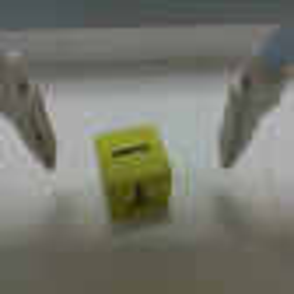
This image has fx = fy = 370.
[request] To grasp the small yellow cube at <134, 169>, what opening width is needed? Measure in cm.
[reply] 3
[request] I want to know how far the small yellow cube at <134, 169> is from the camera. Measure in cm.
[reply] 18
